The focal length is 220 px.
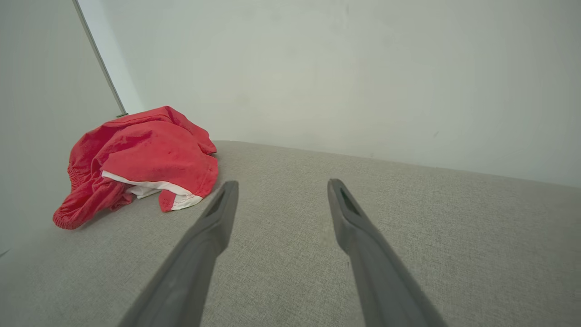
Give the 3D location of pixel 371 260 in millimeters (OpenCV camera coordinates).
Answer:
(25, 25, 69)

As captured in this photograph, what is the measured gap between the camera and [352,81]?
49.7 centimetres

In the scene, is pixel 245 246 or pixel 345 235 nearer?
pixel 345 235

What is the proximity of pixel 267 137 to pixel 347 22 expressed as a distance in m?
0.369

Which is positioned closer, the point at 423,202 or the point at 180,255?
the point at 180,255

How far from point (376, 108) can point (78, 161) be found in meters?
0.595

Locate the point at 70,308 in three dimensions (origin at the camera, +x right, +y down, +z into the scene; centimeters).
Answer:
(-23.0, 13.2, 21.5)

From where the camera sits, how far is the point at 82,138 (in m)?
0.375

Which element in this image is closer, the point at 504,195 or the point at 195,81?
the point at 504,195

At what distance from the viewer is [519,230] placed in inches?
8.20

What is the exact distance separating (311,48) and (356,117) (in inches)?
7.49

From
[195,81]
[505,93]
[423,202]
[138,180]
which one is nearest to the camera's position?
[423,202]

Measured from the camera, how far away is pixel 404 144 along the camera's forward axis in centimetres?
50.3

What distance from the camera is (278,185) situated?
0.329 meters

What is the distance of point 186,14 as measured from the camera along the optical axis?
0.643 m

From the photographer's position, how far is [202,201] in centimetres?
32.1

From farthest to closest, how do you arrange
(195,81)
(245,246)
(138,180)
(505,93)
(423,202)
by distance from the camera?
(195,81)
(505,93)
(138,180)
(423,202)
(245,246)

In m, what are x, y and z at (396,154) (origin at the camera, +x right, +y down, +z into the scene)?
(0.249, -0.063, 0.524)

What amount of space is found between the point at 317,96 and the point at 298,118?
83 mm

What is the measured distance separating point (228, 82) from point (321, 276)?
65.9 centimetres

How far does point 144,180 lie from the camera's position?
332 mm

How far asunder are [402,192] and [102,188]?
430 mm

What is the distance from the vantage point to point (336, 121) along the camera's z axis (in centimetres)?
56.2
